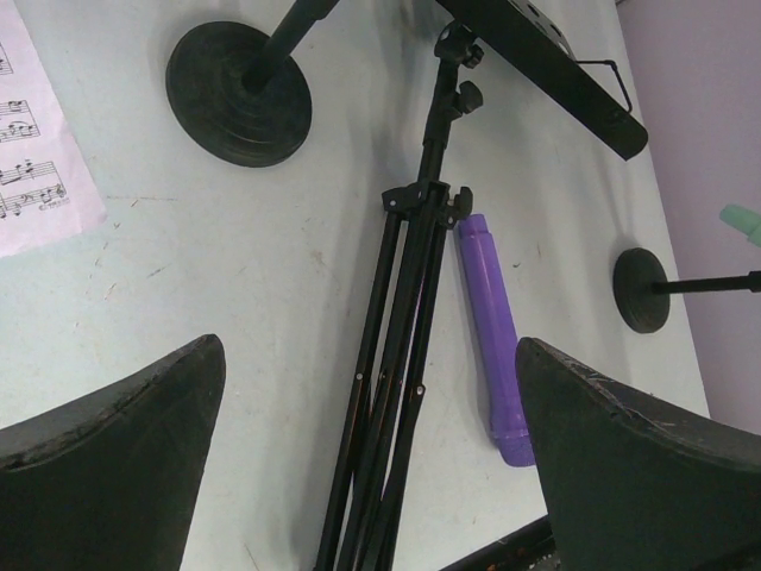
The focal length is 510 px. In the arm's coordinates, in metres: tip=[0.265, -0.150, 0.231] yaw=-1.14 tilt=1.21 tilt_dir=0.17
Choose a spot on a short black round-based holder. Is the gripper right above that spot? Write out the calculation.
Short black round-based holder: pixel (240, 100)
Where the gripper would land: (175, 386)
Gap right in the image ≈ 0.022 m
Gap up in the image ≈ 0.203 m
Image right, in the arm's axes = (cos(yaw), sin(yaw)) = (cos(-1.14), sin(-1.14)) = (0.418, -0.909)
Image up, in the arm's axes = (-sin(yaw), cos(yaw)) = (0.909, 0.418)
Move = gap right * image right + gap up * image up = 0.022 * (0.418, -0.909) + 0.203 * (0.909, 0.418) = (0.194, 0.065) m
Goal = tip + move = (0.265, -0.150) + (0.194, 0.065) = (0.459, -0.085) m
Distance to move = sqrt(0.194^2 + 0.065^2) = 0.205 m
Lined up (within 0.02 m)? 0.205 >= 0.02, so no
